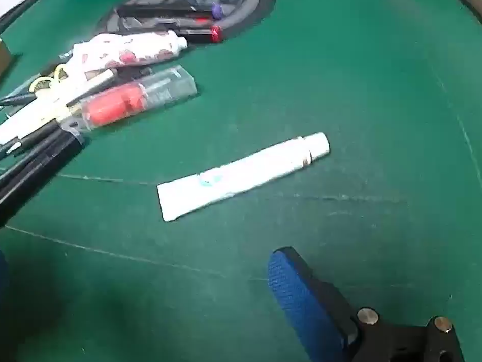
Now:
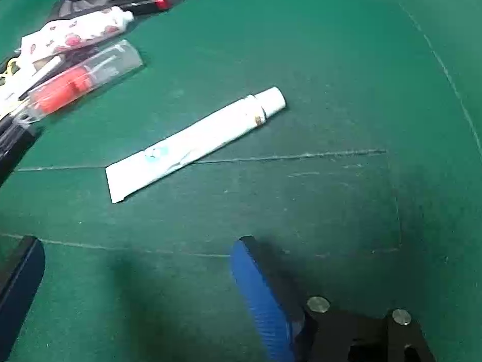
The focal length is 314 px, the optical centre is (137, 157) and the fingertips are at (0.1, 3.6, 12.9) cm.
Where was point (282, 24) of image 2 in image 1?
[326, 74]
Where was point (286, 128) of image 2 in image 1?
[326, 172]
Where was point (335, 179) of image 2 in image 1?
[365, 222]
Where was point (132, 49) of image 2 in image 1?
[188, 76]
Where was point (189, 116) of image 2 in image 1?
[240, 149]
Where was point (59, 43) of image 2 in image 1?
[113, 58]
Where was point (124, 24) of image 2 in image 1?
[178, 49]
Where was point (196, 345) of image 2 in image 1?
out of view
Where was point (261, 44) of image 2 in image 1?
[307, 90]
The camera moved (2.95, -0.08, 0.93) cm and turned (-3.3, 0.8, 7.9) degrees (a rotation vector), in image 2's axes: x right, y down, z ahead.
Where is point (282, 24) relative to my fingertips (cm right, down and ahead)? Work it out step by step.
Match in image 1: (326, 74)
Lens distortion: too large to triangulate
Estimated depth ≈ 19.2 cm
Right of the camera ≈ 10.3 cm
Down from the camera ≈ -9.5 cm
Offset = (right, down, depth) − fingertips = (10.3, -9.5, 19.2) − (0.1, 3.6, 12.9) = (10.2, -13.1, 6.3) cm
Is that point where the fingertips would close? no
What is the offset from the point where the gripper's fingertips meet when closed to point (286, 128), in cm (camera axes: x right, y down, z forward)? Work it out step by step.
Match in image 1: (326, 172)
Lens distortion: too large to triangulate
Estimated depth ≈ 15.0 cm
Right of the camera ≈ 7.7 cm
Down from the camera ≈ -1.5 cm
Offset = (right, down, depth) − fingertips = (7.7, -1.5, 15.0) − (0.1, 3.6, 12.9) = (7.6, -5.1, 2.1) cm
Is that point where the fingertips would close? no
